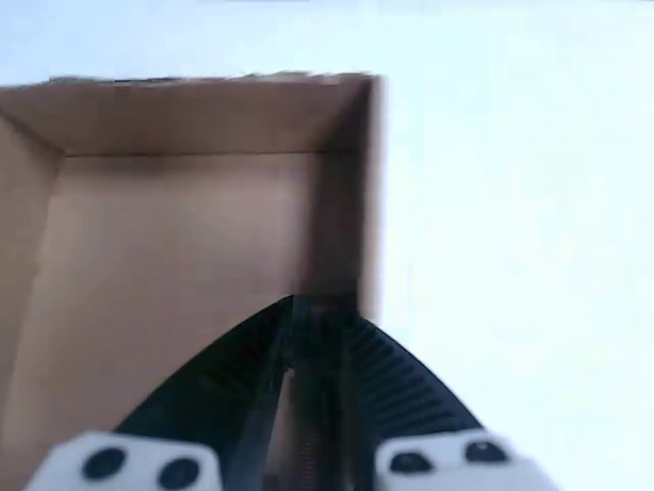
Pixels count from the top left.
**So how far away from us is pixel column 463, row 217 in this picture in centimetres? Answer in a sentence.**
The camera depth at pixel column 463, row 217 is 19.0cm.

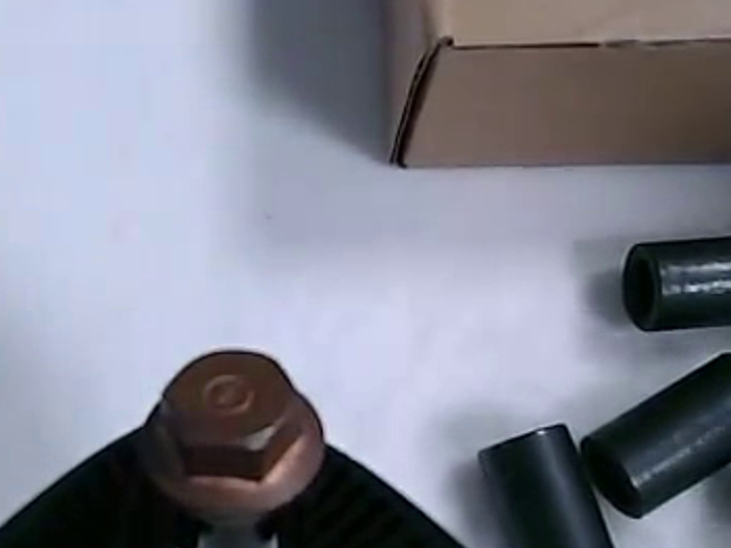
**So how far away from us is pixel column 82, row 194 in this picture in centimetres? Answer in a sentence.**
The camera depth at pixel column 82, row 194 is 20.1cm.

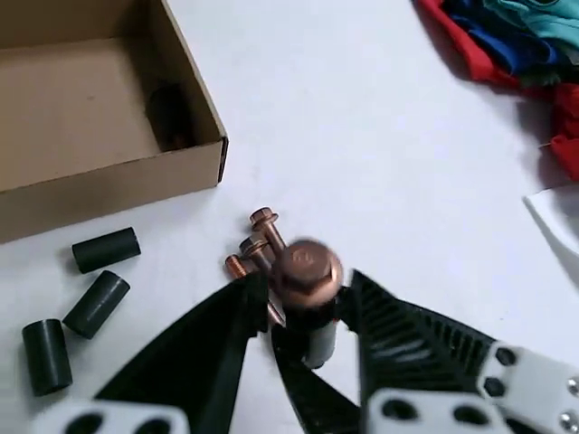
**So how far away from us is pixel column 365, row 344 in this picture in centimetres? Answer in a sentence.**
The camera depth at pixel column 365, row 344 is 9.7cm.

